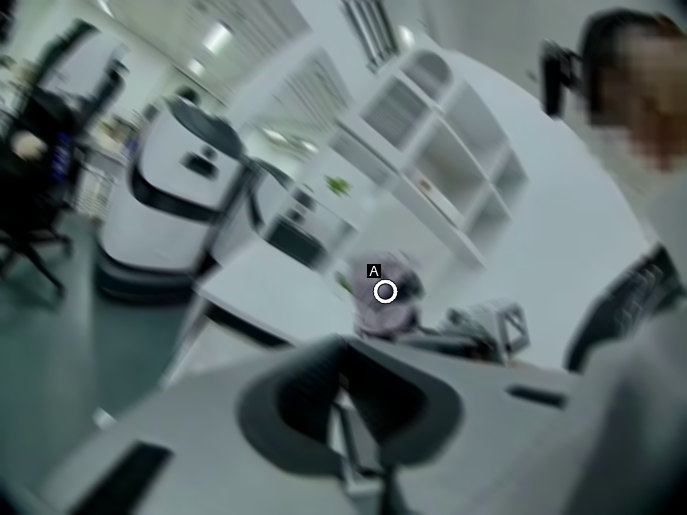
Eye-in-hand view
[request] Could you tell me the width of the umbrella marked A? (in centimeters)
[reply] about 8.4cm
